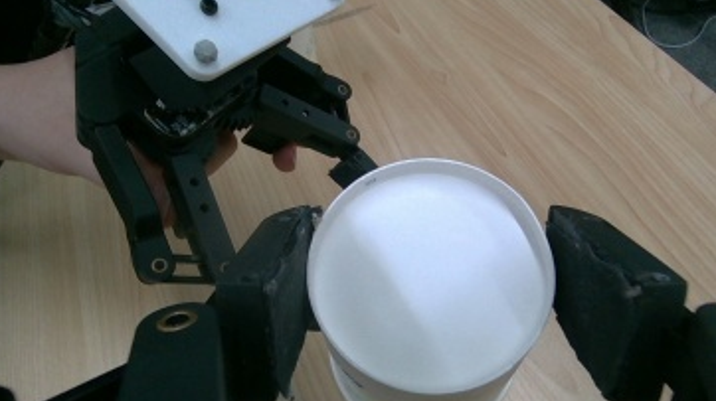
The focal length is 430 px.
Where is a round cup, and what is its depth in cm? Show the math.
Position in the image: (432, 279)
Edges: (325, 333), (551, 260)
Span in the image = √((551 − 325)² + (333 − 260)²) = 237 px
Physical span ≈ 4.8 cm
Distance = focal length × physical span / span in the image = 430 × 4.8 / 237 = 8.7 cm
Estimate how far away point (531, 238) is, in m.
0.09
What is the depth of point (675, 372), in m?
0.07
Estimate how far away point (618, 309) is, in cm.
7.2
